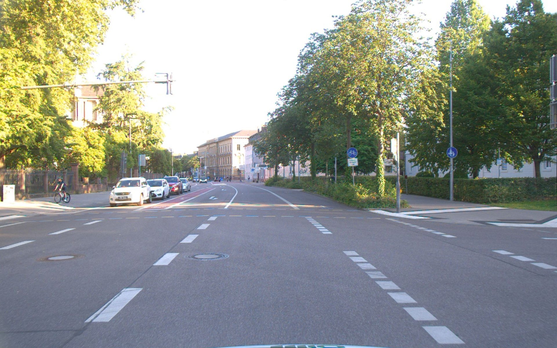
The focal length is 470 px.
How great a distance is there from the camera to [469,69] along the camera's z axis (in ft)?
87.1

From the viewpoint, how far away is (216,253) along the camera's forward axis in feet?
29.9

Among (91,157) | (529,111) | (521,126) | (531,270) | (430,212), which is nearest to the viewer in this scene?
(531,270)

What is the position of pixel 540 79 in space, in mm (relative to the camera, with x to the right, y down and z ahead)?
(12996, -4396, 23638)

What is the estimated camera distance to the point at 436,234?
12.6 metres

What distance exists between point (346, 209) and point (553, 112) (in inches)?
376

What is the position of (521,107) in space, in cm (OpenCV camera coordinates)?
(1228, -314, 2418)

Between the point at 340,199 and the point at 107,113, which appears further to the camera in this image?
the point at 107,113

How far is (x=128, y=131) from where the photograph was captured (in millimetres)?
71074

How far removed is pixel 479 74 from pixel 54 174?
125 feet

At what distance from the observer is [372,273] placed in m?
7.39

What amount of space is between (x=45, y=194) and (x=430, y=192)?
1124 inches

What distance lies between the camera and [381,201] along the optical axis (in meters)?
22.6

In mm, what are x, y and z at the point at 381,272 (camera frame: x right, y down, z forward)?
(1552, 1531, 7419)

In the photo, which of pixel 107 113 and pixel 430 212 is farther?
pixel 107 113

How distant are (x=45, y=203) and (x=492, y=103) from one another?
2755 centimetres

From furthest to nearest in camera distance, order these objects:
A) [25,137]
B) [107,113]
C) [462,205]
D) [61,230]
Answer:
[107,113] > [25,137] > [462,205] > [61,230]

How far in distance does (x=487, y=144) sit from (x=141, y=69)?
193 ft

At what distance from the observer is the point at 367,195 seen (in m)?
23.7

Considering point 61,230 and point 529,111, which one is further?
point 529,111

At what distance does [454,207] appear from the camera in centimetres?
2149

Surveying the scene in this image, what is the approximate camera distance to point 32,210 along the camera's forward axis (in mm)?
25520

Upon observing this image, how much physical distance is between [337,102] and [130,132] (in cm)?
5727
